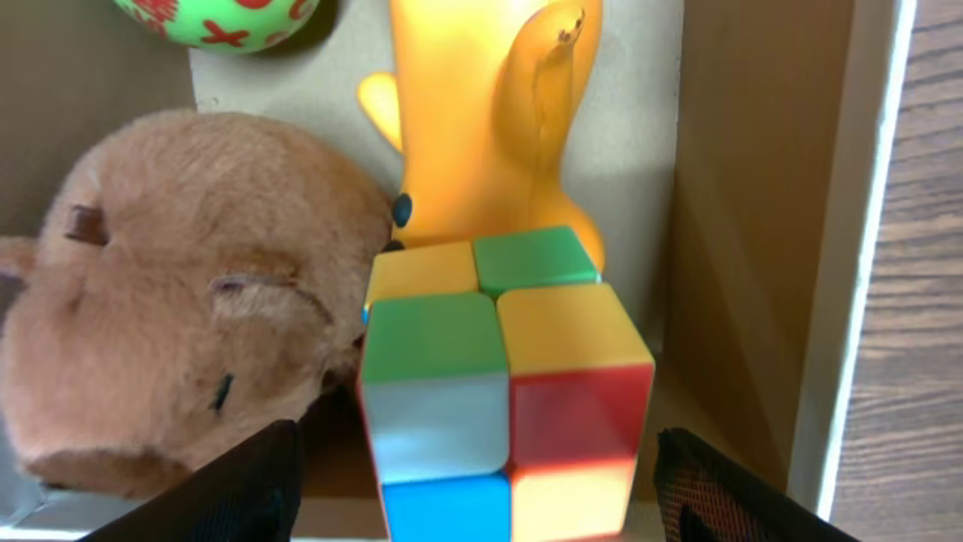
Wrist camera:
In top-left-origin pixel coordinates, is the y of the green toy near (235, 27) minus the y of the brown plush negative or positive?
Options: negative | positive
negative
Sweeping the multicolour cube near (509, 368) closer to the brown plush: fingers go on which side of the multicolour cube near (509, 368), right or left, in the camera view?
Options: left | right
right
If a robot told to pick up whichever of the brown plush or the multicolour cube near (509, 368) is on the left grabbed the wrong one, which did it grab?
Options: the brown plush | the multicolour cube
the multicolour cube
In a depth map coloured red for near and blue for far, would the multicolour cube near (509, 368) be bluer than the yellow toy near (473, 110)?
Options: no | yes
no
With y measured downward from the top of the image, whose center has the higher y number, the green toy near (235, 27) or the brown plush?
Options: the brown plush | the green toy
the brown plush
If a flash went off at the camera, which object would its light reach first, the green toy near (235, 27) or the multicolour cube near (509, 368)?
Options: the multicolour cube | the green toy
the multicolour cube
